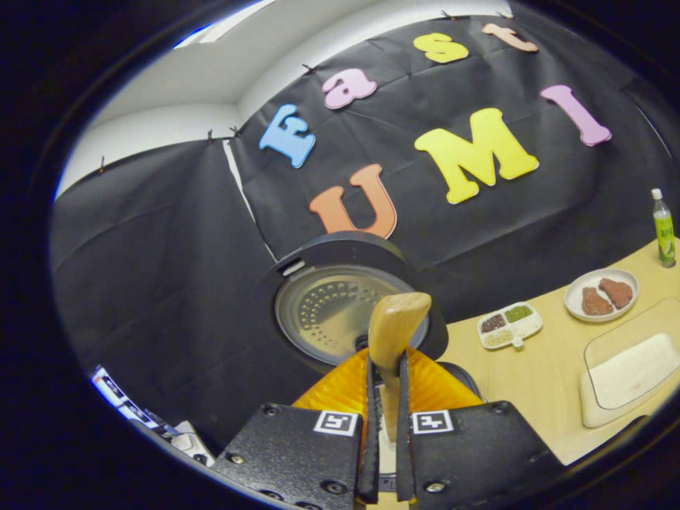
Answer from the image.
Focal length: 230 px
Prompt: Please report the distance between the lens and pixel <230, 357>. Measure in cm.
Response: 79.8 cm

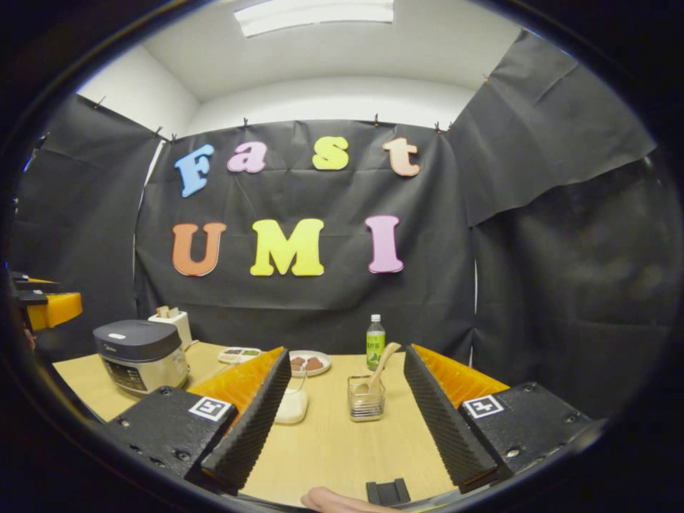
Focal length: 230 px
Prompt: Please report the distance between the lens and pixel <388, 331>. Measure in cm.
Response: 102.2 cm

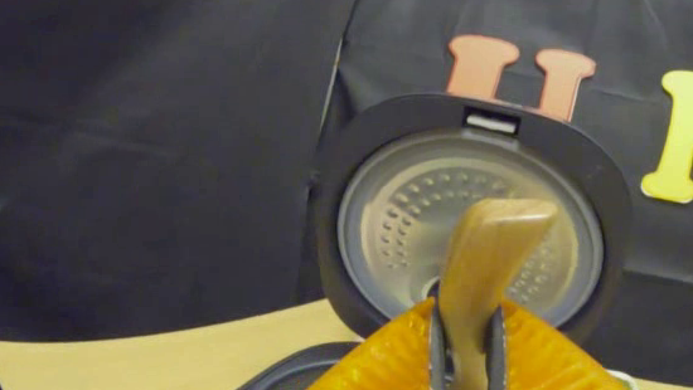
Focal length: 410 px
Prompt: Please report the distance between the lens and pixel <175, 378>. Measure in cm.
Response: 42.5 cm

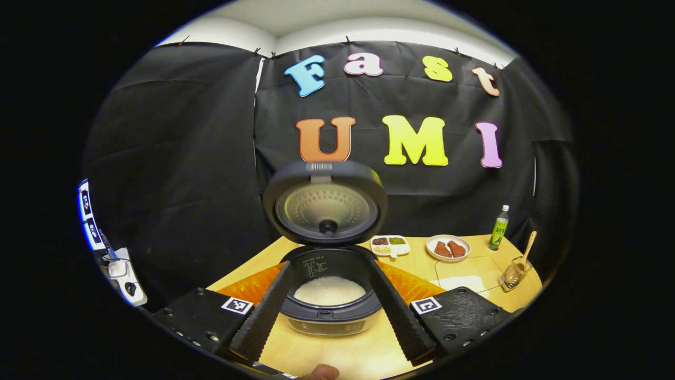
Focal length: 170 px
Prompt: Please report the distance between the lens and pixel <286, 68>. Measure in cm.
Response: 74.8 cm

